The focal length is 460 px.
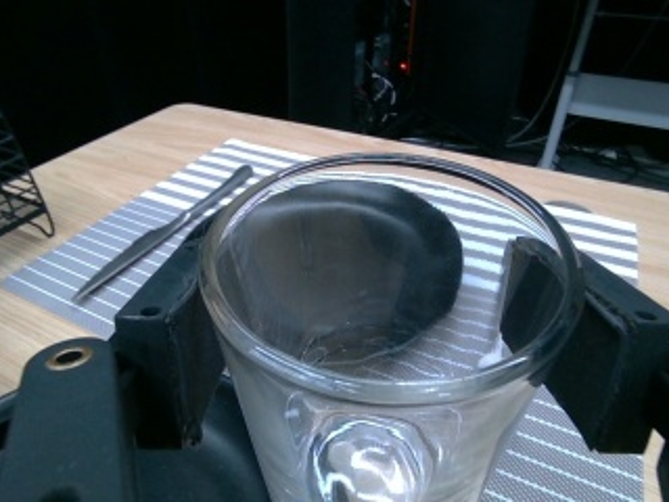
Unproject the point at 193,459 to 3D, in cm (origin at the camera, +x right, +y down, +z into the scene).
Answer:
(-6.8, 10.1, 21.9)

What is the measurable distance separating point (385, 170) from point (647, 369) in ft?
0.221

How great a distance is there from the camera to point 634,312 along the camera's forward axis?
72 millimetres

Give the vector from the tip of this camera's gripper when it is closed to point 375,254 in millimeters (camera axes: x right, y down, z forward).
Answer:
(2, -8, 13)

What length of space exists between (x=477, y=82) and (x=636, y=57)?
0.546m

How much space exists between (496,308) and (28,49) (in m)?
1.375

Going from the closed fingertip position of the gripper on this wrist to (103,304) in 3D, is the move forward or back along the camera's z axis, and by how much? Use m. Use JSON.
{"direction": "forward", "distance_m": 0.222}

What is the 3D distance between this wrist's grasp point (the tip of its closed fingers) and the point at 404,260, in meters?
0.016

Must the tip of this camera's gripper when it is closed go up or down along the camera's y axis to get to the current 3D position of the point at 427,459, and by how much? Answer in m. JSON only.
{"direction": "down", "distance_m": 0.025}

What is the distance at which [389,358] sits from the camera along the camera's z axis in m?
0.137

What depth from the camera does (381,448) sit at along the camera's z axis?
0.229 feet

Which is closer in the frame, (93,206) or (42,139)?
(93,206)

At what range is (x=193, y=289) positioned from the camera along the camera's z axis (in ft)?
0.261

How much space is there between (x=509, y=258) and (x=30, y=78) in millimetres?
1374

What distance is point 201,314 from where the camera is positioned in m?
0.083

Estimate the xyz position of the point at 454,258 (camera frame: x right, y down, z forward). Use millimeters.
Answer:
(30, 2, 114)

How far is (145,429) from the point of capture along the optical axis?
77mm

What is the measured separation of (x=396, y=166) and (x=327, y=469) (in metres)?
0.069

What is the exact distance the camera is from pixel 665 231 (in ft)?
1.267

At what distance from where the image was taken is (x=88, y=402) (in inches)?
2.29

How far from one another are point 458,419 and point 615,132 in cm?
215.2

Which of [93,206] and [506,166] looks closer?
[93,206]

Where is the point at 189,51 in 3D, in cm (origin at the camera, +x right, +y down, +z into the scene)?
(-44.4, -61.1, 138.6)

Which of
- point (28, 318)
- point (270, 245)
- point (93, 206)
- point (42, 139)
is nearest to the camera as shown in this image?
point (270, 245)

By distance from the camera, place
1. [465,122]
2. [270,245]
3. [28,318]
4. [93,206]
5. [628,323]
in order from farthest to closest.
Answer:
[465,122], [93,206], [28,318], [270,245], [628,323]

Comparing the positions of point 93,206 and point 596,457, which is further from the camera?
point 93,206

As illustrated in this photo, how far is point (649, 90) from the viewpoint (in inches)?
57.62
